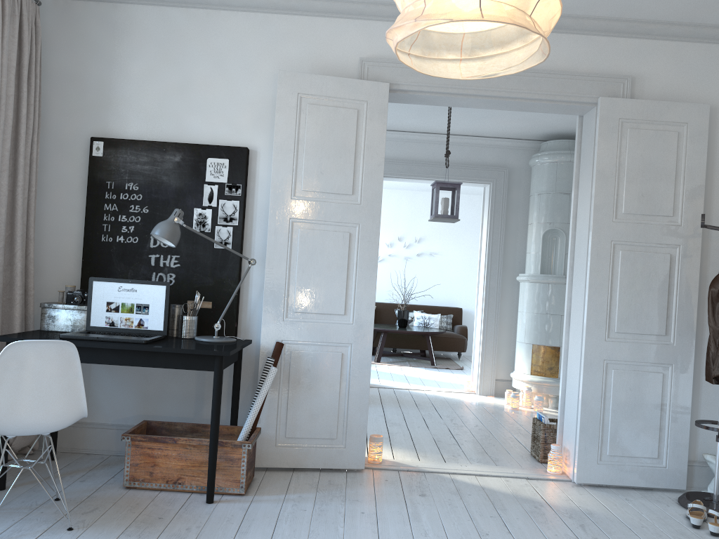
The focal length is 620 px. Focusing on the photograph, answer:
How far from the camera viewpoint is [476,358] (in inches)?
274

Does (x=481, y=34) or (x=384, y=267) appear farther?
(x=384, y=267)

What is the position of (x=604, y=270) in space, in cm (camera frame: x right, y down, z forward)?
(147, -6, 374)

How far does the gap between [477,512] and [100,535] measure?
179 cm

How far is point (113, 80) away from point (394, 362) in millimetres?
6241

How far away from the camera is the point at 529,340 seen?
6.36 metres

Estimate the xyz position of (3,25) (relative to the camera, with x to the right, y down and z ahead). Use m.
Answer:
(-1.89, -1.36, 3.32)

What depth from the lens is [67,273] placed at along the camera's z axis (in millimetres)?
3797

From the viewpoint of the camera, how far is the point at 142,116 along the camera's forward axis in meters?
3.80

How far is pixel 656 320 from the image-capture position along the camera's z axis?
12.3ft

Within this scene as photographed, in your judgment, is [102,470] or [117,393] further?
[117,393]

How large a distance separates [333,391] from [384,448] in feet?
2.86

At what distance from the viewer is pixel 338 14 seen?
379cm

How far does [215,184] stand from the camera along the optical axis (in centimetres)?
375

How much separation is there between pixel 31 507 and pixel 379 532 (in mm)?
1607

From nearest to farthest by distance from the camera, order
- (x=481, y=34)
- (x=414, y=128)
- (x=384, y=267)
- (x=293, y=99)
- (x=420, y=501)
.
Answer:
(x=481, y=34) < (x=420, y=501) < (x=293, y=99) < (x=414, y=128) < (x=384, y=267)

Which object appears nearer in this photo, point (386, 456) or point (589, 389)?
point (589, 389)

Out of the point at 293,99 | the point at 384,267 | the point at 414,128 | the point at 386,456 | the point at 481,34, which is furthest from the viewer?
the point at 384,267

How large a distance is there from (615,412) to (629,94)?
1928 millimetres

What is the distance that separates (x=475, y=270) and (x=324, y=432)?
24.8ft

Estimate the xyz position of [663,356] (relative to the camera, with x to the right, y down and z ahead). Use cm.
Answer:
(183, 46, 374)

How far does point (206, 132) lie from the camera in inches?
150

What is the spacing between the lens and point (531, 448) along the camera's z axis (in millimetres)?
4410
